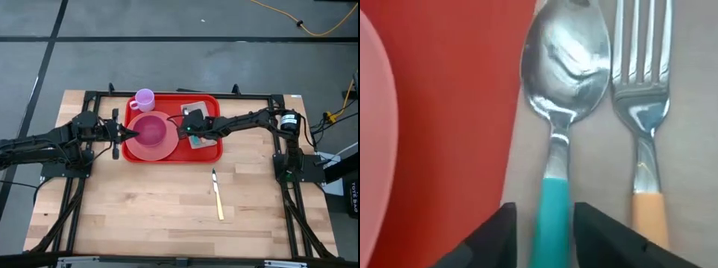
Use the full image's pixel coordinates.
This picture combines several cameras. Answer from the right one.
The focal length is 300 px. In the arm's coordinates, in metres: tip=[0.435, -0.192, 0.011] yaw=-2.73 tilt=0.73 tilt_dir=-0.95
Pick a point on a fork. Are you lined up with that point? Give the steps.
Fork: at (644, 102)
Where the gripper would land if lowered vertically: (552, 217)
Offset right in the image: about 0.039 m
Offset up in the image: about 0.046 m
Image right, in the arm's axes = (cos(yaw), sin(yaw)) = (cos(-2.73), sin(-2.73)) = (-0.916, -0.400)
Image up, in the arm's axes = (-sin(yaw), cos(yaw)) = (0.400, -0.916)
Move = offset right * image right + offset up * image up = 0.039 * (-0.916, -0.400) + 0.046 * (0.400, -0.916) = (-0.017, -0.058) m
New position = tip + move = (0.435, -0.192) + (-0.017, -0.058) = (0.418, -0.250) m
Length of the move = sqrt((-0.017)^2 + (-0.058)^2) = 0.060 m
Lined up (within 0.02 m)? 0.060 >= 0.02, so no
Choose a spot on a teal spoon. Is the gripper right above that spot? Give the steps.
Teal spoon: at (558, 110)
Where the gripper would land if lowered vertically: (552, 217)
Offset right in the image: about 0.004 m
Offset up in the image: about 0.046 m
Image right, in the arm's axes = (cos(yaw), sin(yaw)) = (cos(-2.73), sin(-2.73)) = (-0.916, -0.400)
Image up, in the arm's axes = (-sin(yaw), cos(yaw)) = (0.400, -0.916)
Move = offset right * image right + offset up * image up = 0.004 * (-0.916, -0.400) + 0.046 * (0.400, -0.916) = (0.015, -0.044) m
New position = tip + move = (0.435, -0.192) + (0.015, -0.044) = (0.450, -0.236) m
Length of the move = sqrt(0.015^2 + (-0.044)^2) = 0.046 m
Lined up (within 0.02 m)? 0.046 >= 0.02, so no
